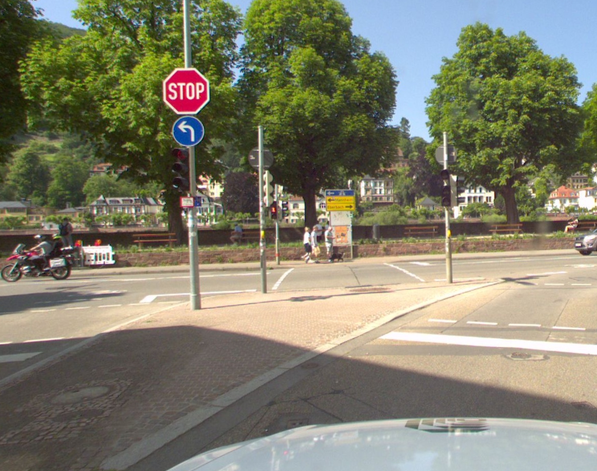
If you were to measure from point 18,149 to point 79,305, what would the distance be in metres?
26.3

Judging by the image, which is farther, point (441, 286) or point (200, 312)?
point (441, 286)

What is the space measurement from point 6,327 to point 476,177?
26595mm

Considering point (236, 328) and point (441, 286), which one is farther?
point (441, 286)

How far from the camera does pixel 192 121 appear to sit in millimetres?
10682

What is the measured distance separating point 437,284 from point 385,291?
201 centimetres

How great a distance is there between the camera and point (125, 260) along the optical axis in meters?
26.7

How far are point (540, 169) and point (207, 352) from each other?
3181cm

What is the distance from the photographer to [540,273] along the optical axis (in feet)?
47.6

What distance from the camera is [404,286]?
13.1 m

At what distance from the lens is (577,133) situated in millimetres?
31491

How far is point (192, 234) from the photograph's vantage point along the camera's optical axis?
3501 centimetres

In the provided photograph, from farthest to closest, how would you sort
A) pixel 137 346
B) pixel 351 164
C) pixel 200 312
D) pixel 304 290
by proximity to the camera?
pixel 351 164 → pixel 304 290 → pixel 200 312 → pixel 137 346

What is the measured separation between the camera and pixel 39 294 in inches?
654

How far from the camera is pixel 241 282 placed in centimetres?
1696

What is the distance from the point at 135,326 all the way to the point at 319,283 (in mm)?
6520

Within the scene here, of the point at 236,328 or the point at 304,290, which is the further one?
the point at 304,290

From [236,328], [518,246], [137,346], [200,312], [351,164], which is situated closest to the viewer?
[137,346]

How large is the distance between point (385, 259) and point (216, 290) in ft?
39.8

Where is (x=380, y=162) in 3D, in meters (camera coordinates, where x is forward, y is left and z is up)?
(29.28, -4.93, 4.30)

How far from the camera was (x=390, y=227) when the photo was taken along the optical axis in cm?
3562

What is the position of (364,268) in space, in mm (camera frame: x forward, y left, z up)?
(19676, -2674, -1291)

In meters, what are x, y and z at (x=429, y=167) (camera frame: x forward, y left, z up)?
(36.52, -9.91, 5.08)
